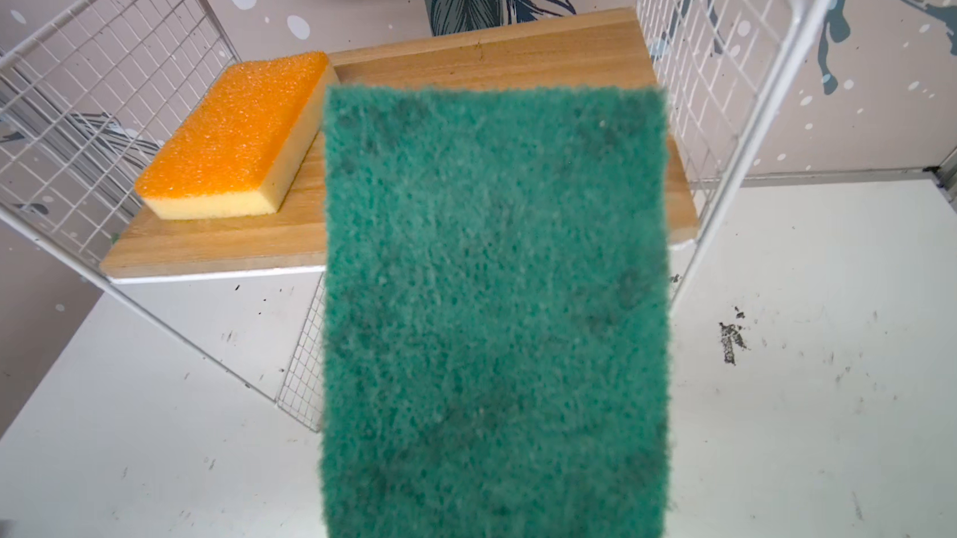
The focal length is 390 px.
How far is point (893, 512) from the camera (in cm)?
31.2
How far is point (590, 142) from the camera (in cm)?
6.7
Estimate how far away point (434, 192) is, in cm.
6.8
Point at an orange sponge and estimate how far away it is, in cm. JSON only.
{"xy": [226, 165], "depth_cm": 19.1}
